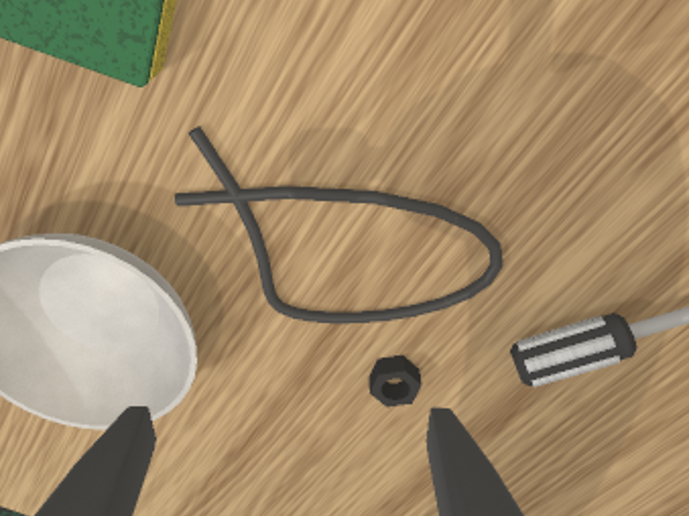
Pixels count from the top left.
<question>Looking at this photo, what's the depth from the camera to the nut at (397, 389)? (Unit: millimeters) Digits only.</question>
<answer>328</answer>
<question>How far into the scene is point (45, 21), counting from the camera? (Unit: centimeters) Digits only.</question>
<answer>20.2</answer>
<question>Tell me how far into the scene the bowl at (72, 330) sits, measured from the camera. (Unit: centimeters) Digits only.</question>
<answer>30.7</answer>
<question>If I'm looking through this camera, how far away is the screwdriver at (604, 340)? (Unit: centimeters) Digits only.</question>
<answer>28.6</answer>
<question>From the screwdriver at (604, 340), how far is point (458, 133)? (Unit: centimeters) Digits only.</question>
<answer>12.9</answer>
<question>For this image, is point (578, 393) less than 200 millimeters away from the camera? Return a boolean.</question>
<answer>false</answer>
